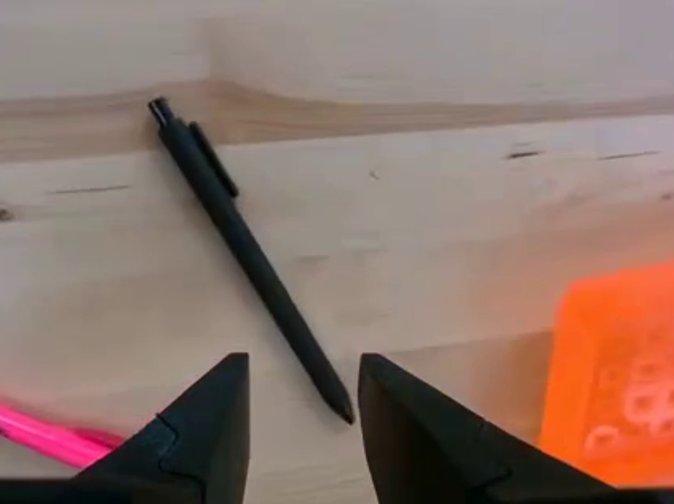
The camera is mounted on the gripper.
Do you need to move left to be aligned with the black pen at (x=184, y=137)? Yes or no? Yes.
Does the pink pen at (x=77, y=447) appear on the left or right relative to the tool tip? Left.
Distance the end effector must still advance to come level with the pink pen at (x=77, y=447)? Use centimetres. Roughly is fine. Around 6 centimetres.
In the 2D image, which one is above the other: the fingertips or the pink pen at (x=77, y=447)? The fingertips.
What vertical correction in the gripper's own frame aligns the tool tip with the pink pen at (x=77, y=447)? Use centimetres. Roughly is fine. 7 centimetres down.
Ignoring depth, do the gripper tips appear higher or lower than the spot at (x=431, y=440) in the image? Higher.
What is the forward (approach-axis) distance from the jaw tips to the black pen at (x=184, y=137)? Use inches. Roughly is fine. Around 4 inches.
